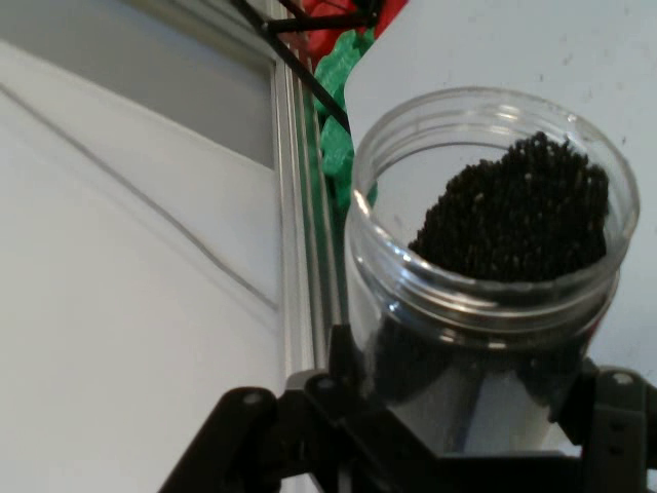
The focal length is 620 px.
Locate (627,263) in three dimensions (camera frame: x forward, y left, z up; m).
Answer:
(0.417, -0.199, -0.011)

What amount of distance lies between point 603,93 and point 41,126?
59.6cm

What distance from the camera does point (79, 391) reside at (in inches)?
23.09

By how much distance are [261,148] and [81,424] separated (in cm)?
53.7

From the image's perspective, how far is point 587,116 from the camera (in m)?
0.484

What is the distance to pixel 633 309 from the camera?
402 millimetres

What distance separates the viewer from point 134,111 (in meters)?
0.844

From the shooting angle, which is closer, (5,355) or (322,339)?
(5,355)

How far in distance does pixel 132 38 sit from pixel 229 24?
0.648 feet

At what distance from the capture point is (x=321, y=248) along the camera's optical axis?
811 millimetres

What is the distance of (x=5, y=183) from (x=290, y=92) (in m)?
0.490

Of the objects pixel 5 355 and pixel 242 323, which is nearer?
pixel 5 355

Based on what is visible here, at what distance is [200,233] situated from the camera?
796mm

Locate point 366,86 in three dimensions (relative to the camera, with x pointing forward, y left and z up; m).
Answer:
(0.780, -0.047, 0.200)

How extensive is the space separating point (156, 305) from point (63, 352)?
0.121 m

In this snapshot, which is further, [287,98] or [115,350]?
[287,98]

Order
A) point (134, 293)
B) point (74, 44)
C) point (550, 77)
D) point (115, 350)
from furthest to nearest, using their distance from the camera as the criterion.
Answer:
point (74, 44) > point (134, 293) > point (115, 350) > point (550, 77)

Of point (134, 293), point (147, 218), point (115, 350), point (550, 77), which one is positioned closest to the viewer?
point (550, 77)

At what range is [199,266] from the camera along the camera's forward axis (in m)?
0.769

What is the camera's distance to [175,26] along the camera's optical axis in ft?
3.299

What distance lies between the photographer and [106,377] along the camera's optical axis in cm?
61.1

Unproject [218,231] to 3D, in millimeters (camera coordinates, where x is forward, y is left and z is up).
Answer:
(820, 147, 19)

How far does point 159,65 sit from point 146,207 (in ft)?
0.918
